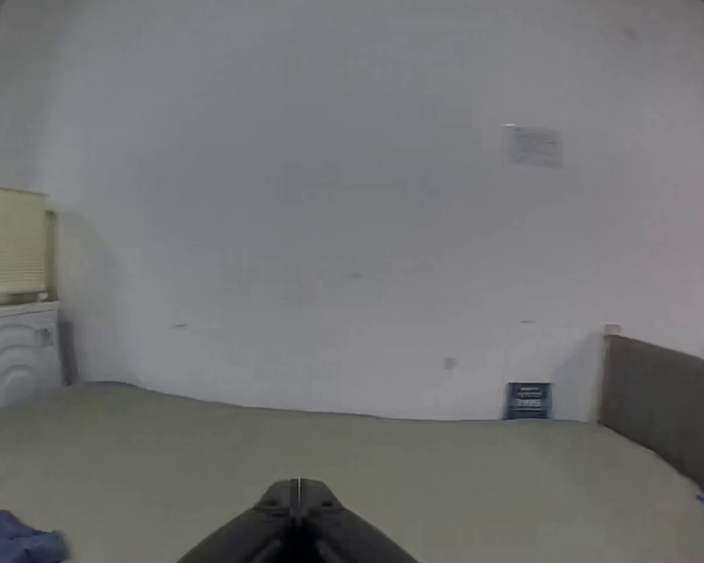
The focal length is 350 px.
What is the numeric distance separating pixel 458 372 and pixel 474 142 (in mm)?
796

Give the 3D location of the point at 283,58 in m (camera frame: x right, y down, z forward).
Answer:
(-0.239, -0.895, 1.228)

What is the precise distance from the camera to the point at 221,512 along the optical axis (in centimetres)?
51.8

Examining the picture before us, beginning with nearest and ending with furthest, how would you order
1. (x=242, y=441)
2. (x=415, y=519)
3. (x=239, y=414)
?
(x=415, y=519) < (x=242, y=441) < (x=239, y=414)

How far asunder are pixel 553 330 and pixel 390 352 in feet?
1.932

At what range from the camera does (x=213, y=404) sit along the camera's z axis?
1131 mm

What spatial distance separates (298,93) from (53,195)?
1.275 m

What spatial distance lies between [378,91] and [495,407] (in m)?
1.192

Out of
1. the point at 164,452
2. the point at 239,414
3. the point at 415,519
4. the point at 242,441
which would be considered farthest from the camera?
the point at 239,414

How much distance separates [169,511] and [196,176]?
3.775ft

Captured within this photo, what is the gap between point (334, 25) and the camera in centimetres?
121.7

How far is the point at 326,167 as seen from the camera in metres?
1.204

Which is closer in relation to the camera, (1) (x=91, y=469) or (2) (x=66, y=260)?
(1) (x=91, y=469)

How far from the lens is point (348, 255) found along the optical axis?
1.190 meters

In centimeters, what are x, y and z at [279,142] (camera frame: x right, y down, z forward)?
(-24.9, -51.1, 122.0)

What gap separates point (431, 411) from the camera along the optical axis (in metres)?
1.148

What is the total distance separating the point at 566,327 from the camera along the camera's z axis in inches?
44.17

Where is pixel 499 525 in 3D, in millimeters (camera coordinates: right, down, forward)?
(290, 433, 515)

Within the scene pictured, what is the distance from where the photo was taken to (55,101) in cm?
129.9

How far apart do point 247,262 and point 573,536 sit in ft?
3.973

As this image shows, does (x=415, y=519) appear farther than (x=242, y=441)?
No

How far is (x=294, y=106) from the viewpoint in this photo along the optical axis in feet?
4.000

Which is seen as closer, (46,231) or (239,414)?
(239,414)
